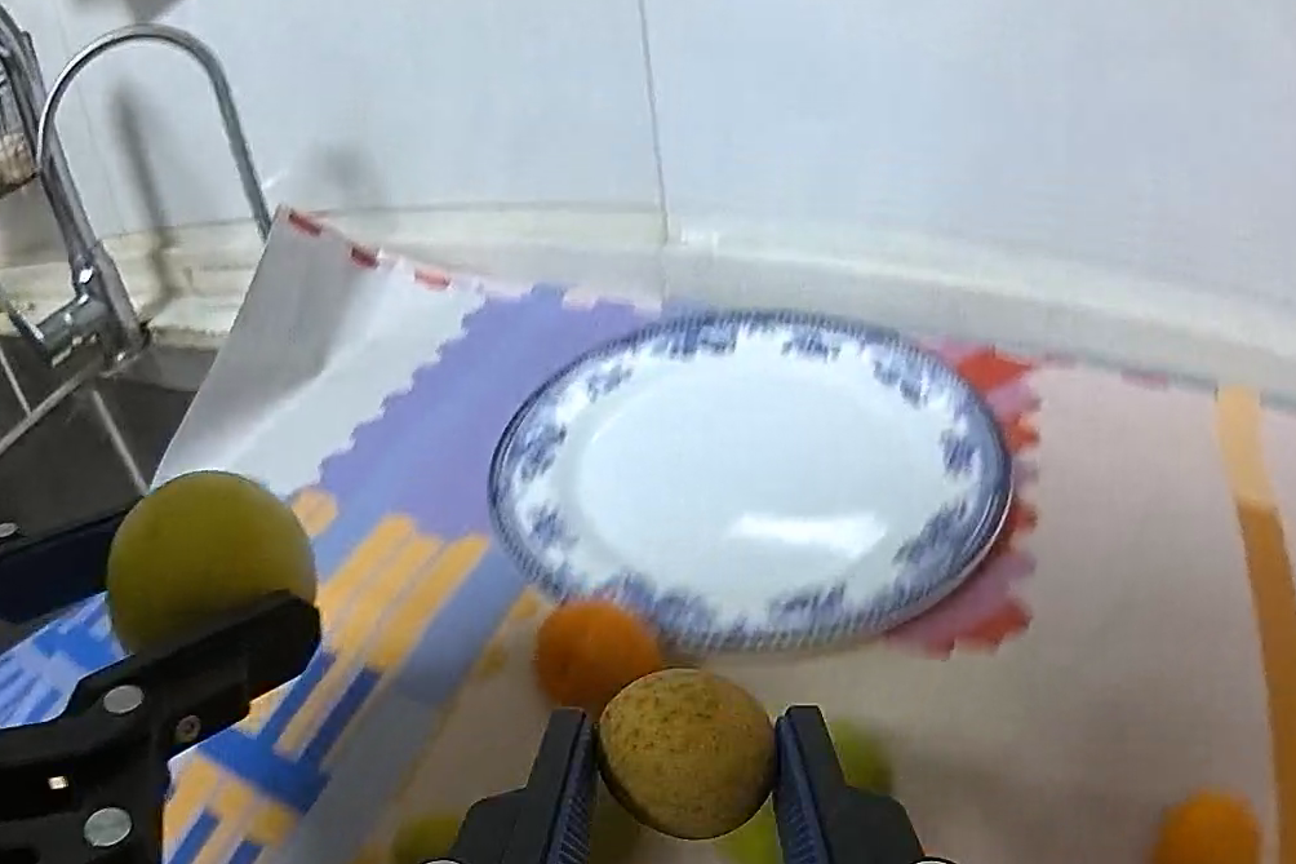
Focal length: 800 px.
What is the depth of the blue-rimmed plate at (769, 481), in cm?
32.8
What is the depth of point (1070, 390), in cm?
35.5
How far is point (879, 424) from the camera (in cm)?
34.8
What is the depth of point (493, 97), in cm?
40.5
